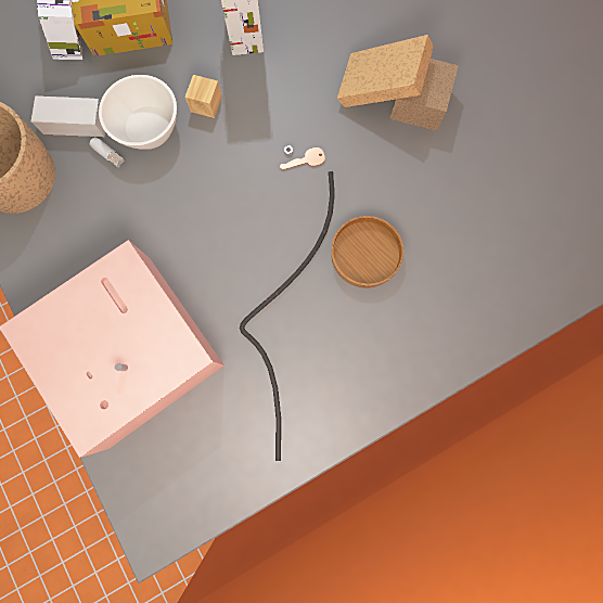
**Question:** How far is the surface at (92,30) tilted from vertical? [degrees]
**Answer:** around 0 degrees

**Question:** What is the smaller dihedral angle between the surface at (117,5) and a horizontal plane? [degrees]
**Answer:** around 0 degrees

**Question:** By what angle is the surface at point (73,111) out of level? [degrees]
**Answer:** around 0 degrees

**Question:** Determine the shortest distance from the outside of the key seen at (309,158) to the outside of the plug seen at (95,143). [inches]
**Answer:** around 7 inches

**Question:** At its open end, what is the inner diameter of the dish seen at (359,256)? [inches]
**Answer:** around 3 inches

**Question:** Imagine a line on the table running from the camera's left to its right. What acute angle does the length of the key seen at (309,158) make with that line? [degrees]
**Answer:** around 17 degrees

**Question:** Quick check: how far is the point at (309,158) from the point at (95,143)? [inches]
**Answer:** around 10 inches

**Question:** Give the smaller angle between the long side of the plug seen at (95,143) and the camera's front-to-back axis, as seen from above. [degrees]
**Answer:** around 51 degrees

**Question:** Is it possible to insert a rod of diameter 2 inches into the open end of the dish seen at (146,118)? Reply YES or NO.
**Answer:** YES

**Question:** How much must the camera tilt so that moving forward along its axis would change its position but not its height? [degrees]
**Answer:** around 80 degrees

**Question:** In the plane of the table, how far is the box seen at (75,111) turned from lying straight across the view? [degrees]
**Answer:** around 3 degrees

